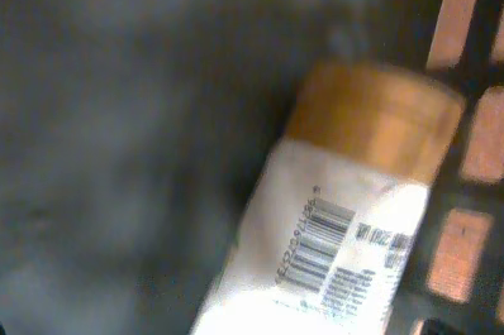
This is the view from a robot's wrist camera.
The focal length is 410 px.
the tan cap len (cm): 5
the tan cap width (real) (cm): 3
